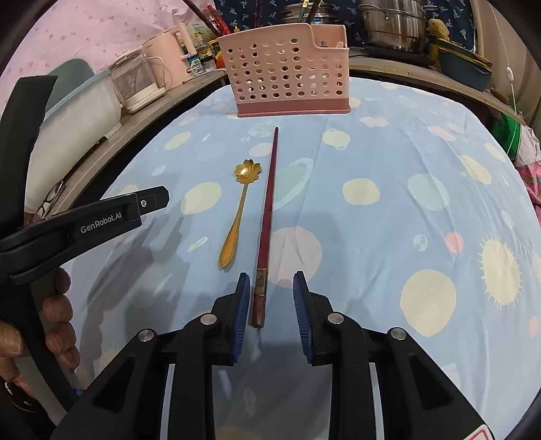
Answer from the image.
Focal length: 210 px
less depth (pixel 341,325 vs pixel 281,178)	pixel 341,325
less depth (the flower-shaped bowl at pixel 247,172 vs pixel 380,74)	the flower-shaped bowl at pixel 247,172
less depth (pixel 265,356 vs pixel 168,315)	pixel 265,356
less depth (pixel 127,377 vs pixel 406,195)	pixel 127,377
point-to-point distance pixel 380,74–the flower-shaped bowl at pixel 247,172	561 mm
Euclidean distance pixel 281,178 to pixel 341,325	156 mm
